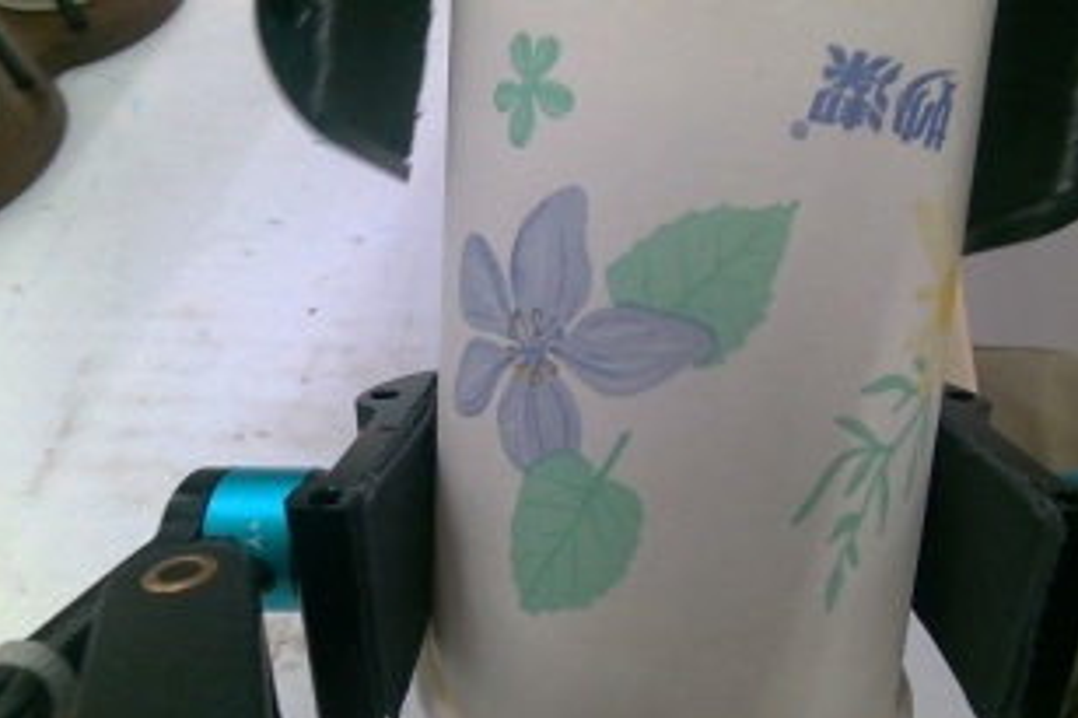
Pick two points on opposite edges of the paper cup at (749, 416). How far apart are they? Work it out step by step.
Real size ~ 5.1 cm
Edge pixels: (442, 402), (931, 425)
Apparent size = sqrt((931 - 442)**2 + (425 - 402)**2) = 490 px
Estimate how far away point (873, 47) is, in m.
0.062
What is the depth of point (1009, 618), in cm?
7.6
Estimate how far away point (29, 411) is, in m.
0.233
